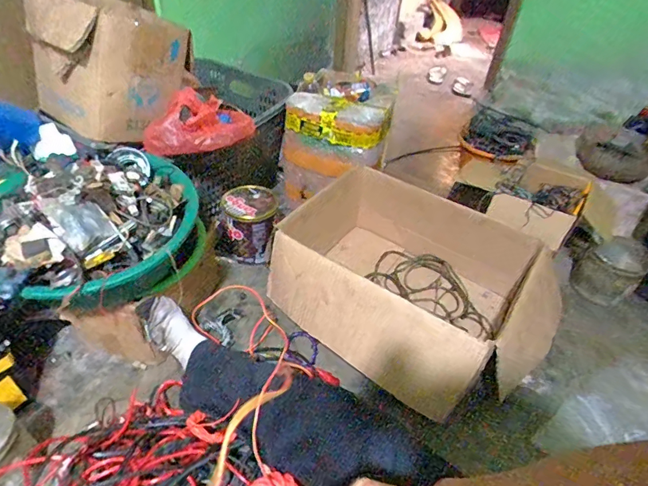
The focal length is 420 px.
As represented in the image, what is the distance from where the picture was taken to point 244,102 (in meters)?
1.322

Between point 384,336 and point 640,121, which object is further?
point 640,121

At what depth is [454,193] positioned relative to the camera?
111.3cm

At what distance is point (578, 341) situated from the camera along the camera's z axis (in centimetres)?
94.2

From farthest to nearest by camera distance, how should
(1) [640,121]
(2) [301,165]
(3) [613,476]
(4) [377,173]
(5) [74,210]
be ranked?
(1) [640,121], (2) [301,165], (4) [377,173], (3) [613,476], (5) [74,210]

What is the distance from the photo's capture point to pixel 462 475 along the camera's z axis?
2.442 feet

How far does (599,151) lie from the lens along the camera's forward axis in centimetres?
129.3

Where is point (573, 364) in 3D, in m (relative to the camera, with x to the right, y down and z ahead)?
(0.540, 0.262, 0.907)

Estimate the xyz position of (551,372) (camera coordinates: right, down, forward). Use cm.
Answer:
(48.5, 27.5, 89.3)

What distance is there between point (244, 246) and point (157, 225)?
15.02 inches

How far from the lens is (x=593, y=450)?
803 millimetres

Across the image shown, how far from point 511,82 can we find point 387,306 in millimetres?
1360

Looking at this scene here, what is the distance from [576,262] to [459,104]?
53.20 inches

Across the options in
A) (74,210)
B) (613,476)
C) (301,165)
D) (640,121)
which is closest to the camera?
(74,210)

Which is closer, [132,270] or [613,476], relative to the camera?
[132,270]

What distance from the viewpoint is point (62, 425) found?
76.0cm

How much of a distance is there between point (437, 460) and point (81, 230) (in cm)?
70.1

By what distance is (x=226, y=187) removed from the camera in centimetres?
107.6

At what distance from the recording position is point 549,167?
116.0 centimetres

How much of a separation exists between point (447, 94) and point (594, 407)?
1.829 m

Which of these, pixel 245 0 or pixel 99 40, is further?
pixel 245 0

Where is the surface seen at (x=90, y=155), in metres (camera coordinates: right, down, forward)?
(-0.433, -0.163, 0.777)

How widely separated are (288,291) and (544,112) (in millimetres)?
1625
